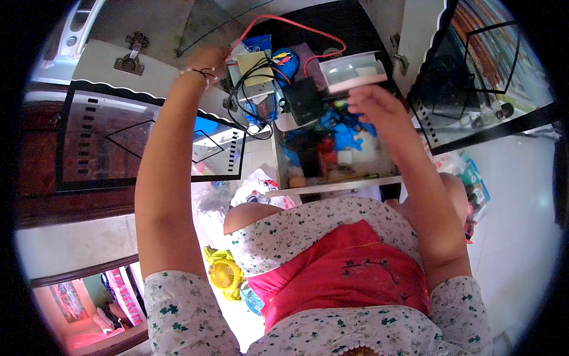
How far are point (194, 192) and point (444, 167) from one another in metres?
1.154

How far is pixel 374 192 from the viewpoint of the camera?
654 mm

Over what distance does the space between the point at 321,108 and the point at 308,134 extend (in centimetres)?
13.1

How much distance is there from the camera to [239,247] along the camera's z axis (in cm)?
35.4

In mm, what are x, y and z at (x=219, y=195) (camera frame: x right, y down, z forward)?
(-337, 64, 820)

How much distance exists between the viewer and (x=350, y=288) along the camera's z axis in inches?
10.15

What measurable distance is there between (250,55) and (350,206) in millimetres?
485

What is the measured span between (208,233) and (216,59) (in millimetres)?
771

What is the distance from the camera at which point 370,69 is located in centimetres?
36.7

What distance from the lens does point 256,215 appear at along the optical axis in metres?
0.386

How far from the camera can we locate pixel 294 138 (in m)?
0.607

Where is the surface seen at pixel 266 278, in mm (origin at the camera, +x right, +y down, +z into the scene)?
(-51, 208, 355)

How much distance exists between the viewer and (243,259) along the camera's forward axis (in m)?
0.362

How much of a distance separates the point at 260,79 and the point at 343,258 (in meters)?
0.453

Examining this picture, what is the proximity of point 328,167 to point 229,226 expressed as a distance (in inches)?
15.08

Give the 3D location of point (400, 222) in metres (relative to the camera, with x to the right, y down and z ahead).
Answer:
(0.233, 0.085, 0.327)

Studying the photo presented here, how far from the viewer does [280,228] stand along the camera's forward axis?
0.397m

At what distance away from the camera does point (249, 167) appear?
880mm
